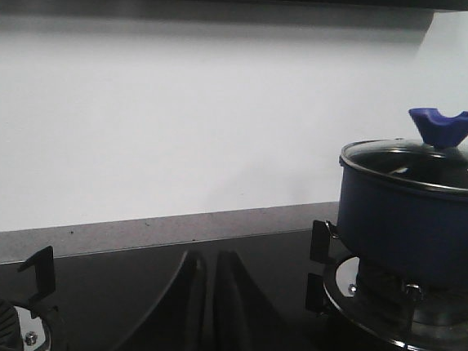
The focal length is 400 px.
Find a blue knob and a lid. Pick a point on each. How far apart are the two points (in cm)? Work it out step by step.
Blue knob: at (442, 132), depth ≈ 34.7 cm
Lid: at (436, 165), depth ≈ 34.5 cm
Offset in the image plane ≈ 2.9 cm
Depth offset = 34.7 − 34.5 = 0.2 cm
Total distance = √(offset in the image plane² + depth offset²) = √(2.9² + 0.2²) = 2.9 cm
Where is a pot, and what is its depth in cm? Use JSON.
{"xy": [405, 213], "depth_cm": 32.0}
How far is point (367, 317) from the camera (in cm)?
37.2
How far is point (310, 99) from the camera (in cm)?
61.8
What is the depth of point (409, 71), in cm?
65.2
